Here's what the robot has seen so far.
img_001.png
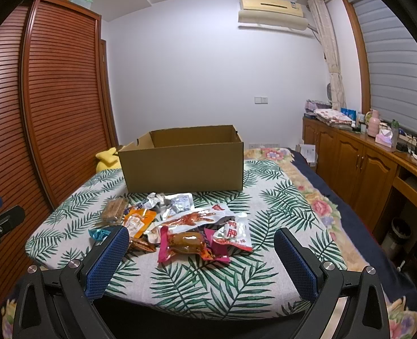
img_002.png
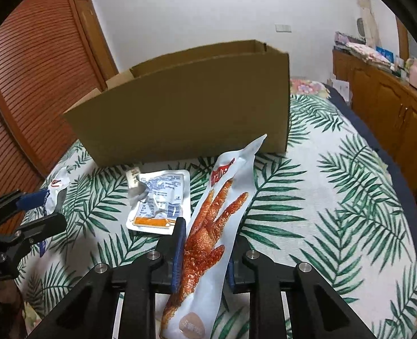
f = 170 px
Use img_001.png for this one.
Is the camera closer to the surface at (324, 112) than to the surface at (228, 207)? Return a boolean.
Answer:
False
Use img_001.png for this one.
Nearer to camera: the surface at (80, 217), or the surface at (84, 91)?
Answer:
The surface at (80, 217).
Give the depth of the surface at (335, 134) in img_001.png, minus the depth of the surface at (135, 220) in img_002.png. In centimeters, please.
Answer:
117.9 centimeters.
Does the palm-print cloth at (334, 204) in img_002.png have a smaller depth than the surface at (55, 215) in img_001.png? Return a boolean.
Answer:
True
